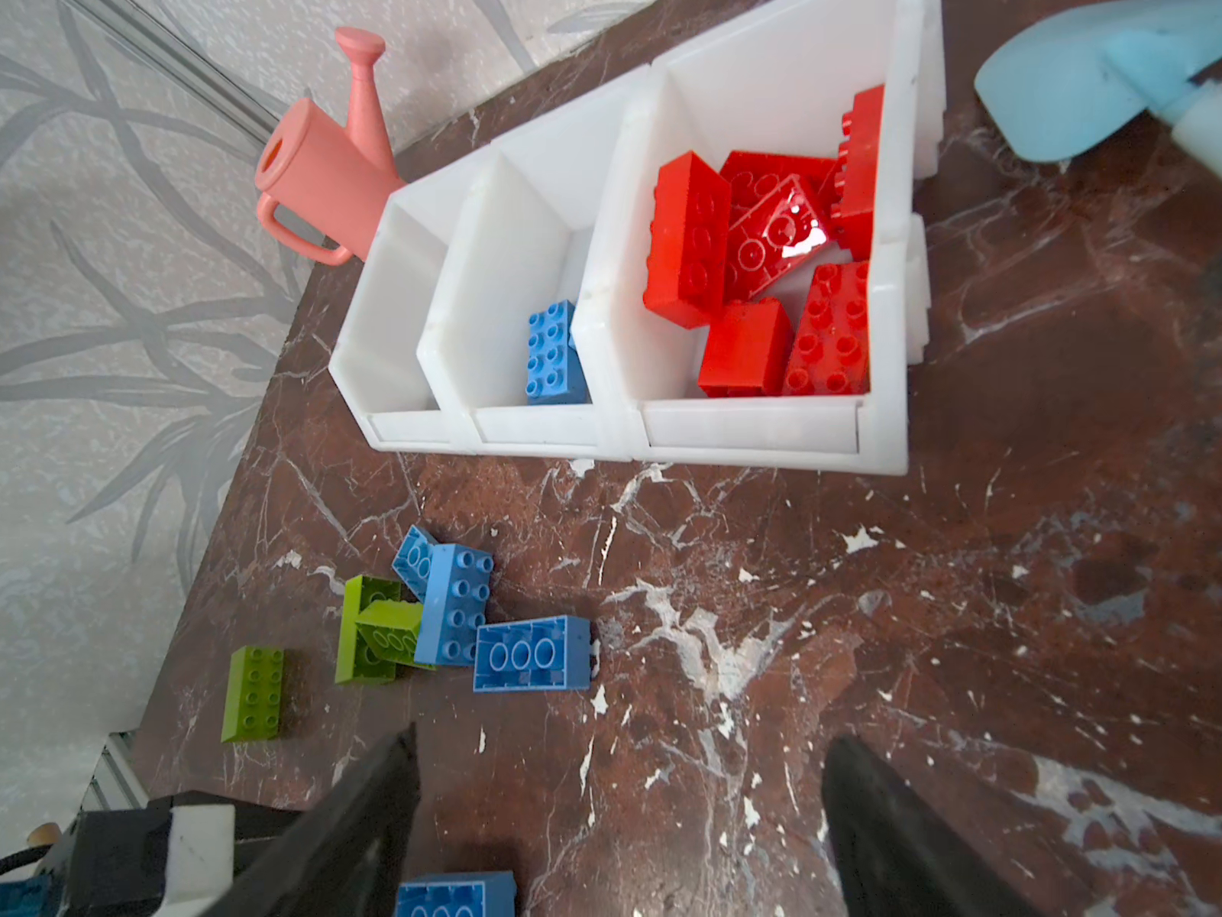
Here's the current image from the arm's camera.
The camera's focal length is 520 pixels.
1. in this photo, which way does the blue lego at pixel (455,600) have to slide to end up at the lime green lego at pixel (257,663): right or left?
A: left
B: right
A: left
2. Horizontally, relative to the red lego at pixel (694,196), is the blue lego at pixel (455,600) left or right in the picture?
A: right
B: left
B: left
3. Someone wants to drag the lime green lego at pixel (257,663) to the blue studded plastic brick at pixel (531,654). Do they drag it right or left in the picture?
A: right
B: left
A: right
